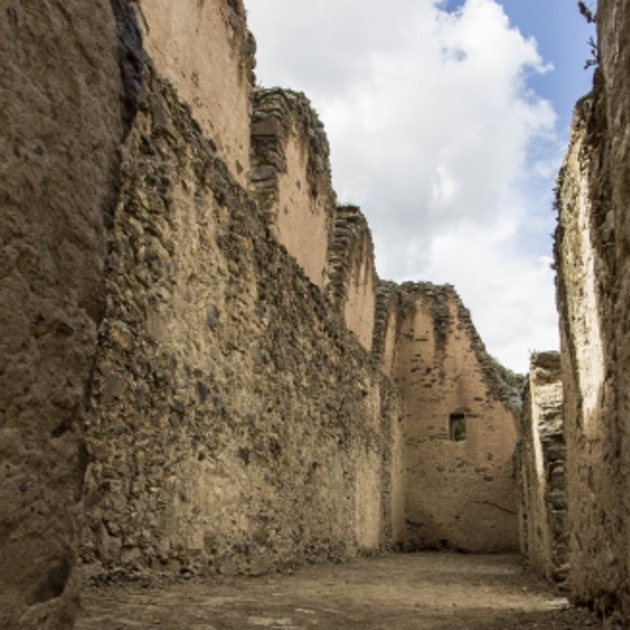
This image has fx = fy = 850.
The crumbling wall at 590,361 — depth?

~4.54 m

